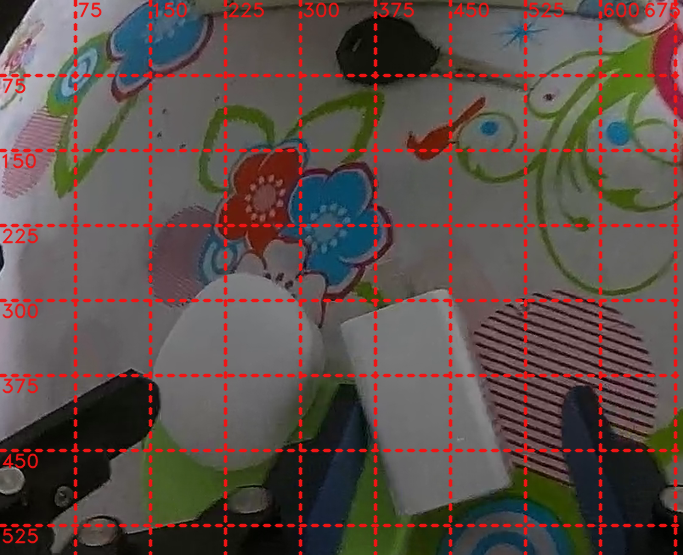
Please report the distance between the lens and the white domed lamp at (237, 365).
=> Around 137 mm
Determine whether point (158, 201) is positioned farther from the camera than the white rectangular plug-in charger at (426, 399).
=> Yes
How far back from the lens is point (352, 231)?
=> Around 166 mm
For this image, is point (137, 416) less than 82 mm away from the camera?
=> No
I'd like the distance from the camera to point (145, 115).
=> Around 224 mm
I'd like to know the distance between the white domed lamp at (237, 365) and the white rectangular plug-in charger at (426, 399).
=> Around 55 mm
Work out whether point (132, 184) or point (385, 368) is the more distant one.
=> Point (132, 184)
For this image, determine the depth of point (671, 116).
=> Around 138 mm
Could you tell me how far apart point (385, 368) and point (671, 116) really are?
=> Around 122 mm
